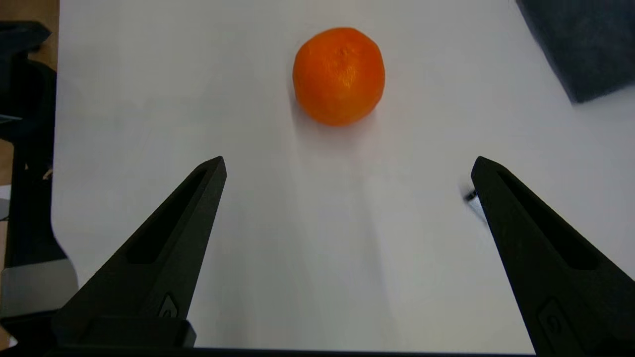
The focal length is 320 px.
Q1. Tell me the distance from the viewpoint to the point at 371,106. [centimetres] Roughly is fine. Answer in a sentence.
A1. Along the camera's viewing axis, the point at 371,106 is 26 centimetres out.

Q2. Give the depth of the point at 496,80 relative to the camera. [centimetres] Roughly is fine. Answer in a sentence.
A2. The camera sees the point at 496,80 at a depth of 32 centimetres.

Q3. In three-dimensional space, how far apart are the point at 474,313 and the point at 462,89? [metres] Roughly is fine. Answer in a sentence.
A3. distance from the point at 474,313 to the point at 462,89 is roughly 0.20 metres

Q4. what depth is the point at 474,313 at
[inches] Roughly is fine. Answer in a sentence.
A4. From where the picture was taken, the point at 474,313 is about 10 inches away.

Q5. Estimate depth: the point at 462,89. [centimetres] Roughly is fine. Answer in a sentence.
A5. From where the picture was taken, the point at 462,89 is about 31 centimetres away.

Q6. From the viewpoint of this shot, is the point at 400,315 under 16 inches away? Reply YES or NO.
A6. YES

